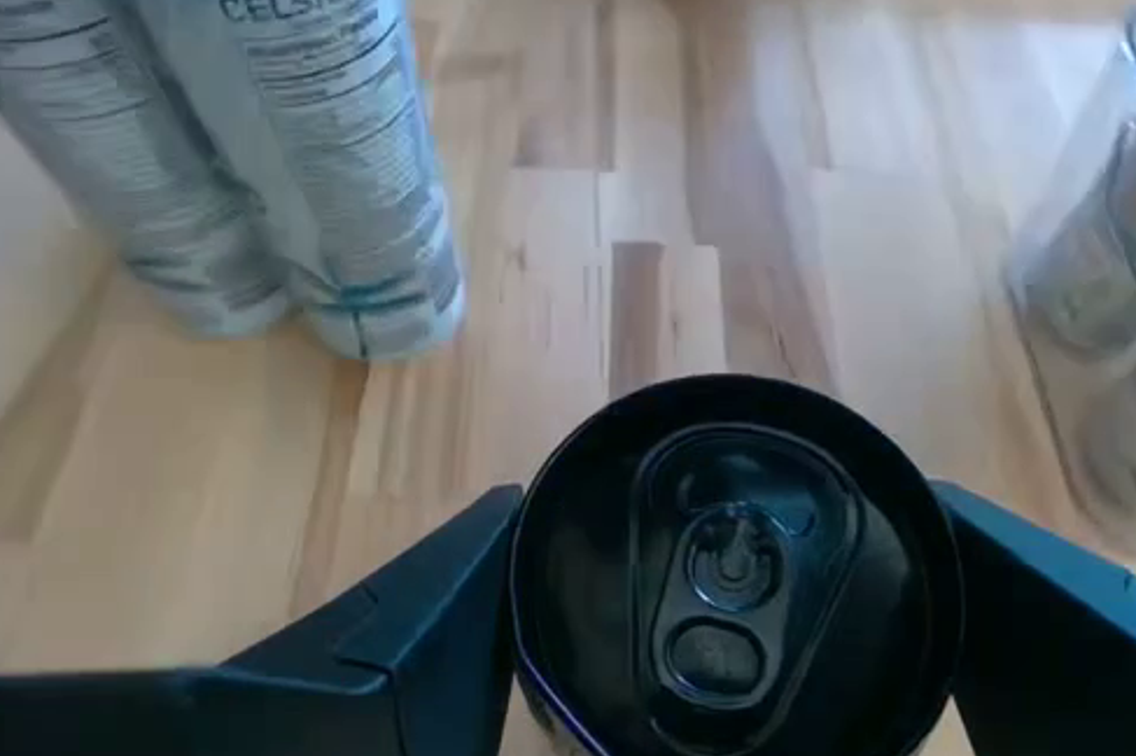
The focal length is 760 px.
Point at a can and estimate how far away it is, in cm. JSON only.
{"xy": [290, 50], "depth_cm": 16.3}
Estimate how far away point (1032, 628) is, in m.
0.07
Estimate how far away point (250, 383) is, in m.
0.27
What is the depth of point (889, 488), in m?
0.10
